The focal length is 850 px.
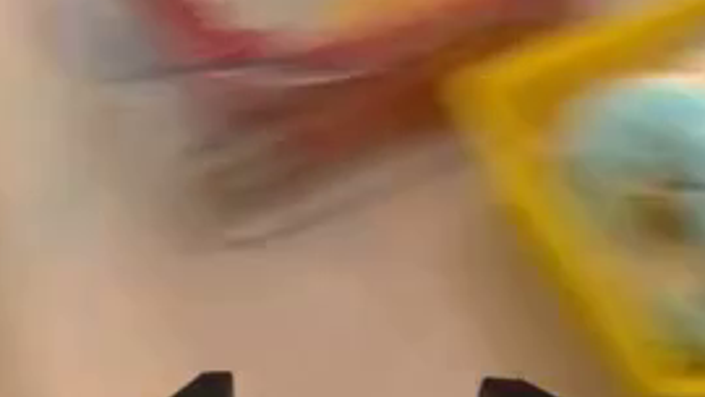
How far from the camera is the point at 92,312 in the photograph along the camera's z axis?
0.282 meters

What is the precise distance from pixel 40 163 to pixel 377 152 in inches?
5.02

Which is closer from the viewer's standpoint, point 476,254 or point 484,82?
point 484,82

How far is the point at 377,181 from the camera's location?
30.8 centimetres

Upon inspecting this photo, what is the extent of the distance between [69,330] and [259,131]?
0.094m

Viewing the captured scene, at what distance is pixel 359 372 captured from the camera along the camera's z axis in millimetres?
271

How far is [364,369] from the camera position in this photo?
0.892 ft

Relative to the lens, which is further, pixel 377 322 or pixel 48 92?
pixel 48 92

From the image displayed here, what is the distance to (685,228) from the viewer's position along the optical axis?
22.7 centimetres

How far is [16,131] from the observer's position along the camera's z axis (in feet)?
1.059

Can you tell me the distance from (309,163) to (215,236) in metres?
0.042

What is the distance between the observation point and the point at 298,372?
0.271 metres

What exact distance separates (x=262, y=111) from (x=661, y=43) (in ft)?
0.415

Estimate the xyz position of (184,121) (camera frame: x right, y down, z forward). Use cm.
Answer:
(-5.7, -2.5, 28.0)

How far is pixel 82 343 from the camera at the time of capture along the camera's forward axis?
0.277 m

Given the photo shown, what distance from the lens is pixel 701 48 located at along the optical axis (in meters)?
0.262

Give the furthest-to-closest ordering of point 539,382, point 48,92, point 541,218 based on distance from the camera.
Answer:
point 48,92, point 539,382, point 541,218

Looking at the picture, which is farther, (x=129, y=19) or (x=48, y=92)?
(x=48, y=92)

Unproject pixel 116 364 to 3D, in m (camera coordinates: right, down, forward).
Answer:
(-0.079, 0.055, 0.273)

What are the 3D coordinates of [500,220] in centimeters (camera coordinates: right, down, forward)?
(5.0, 0.8, 30.0)

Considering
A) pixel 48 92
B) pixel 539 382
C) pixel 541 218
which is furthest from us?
pixel 48 92

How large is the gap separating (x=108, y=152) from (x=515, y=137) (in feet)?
0.500
